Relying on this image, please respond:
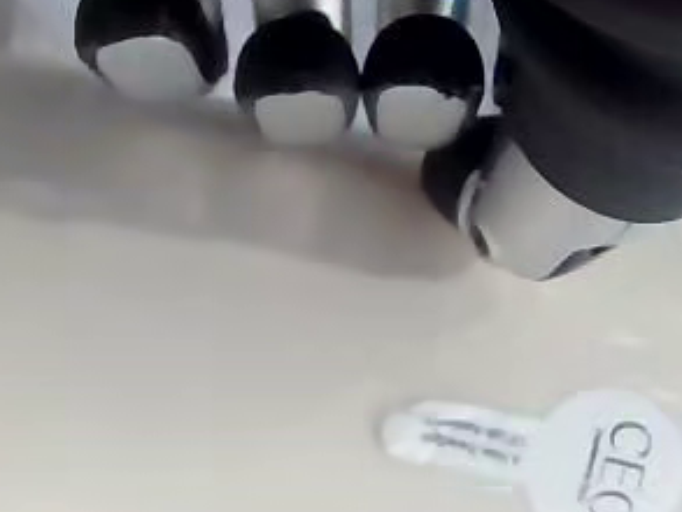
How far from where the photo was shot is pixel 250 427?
107mm

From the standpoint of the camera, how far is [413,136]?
0.334ft

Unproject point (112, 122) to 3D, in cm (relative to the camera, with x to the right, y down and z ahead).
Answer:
(-3.6, -2.1, 11.1)

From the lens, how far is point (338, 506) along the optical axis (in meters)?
0.111

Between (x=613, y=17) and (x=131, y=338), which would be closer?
(x=613, y=17)

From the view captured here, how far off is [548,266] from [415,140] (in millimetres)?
27

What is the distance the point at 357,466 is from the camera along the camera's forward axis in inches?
4.29

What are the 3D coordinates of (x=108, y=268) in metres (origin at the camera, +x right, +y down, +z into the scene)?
(-0.033, 0.002, 0.104)

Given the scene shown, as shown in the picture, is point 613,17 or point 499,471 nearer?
point 613,17

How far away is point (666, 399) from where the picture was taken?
0.362 feet

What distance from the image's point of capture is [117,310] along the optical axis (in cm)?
10.4

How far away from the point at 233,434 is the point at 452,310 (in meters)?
0.037

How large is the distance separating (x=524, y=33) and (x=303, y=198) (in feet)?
0.158

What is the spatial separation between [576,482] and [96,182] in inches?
3.38

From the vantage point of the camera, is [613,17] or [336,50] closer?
[613,17]

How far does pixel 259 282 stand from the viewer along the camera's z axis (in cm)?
10.5

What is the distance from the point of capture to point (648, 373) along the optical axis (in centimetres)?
11.0

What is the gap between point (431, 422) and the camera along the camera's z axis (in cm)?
10.7

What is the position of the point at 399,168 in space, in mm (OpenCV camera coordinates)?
(10, -14, 112)

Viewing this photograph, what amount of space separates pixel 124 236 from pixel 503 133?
0.185 feet
